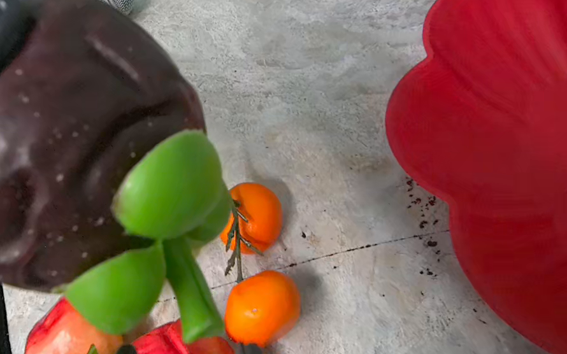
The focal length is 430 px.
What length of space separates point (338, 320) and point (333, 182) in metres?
0.081

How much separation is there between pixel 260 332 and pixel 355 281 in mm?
67

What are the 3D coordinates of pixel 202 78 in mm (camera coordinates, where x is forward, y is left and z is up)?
(375, 73, 84)

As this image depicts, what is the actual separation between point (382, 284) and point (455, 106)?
10.4 centimetres

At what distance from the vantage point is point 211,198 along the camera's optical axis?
82 mm

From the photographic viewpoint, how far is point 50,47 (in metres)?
0.066

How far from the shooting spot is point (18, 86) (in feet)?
0.207

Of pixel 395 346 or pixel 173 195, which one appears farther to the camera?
pixel 395 346

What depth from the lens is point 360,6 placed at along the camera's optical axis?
0.370m

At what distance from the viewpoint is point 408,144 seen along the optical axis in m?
0.248

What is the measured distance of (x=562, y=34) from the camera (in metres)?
0.296

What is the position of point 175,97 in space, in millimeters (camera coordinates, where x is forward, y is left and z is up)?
(81, 21, 15)

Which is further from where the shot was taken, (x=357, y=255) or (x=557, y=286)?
(x=357, y=255)

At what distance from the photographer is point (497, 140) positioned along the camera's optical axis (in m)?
0.282

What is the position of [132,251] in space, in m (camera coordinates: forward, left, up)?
(0.080, 0.029, -0.013)

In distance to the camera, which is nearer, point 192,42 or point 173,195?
point 173,195

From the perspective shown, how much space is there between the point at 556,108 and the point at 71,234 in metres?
0.293

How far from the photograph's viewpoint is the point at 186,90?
0.085m

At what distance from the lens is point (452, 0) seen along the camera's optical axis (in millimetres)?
284

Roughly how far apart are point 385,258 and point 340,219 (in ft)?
0.106

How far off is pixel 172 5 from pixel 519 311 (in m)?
0.387

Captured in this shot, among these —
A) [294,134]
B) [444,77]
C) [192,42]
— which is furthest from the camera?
[192,42]

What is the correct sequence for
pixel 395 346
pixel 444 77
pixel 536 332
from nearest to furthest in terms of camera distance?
1. pixel 536 332
2. pixel 395 346
3. pixel 444 77
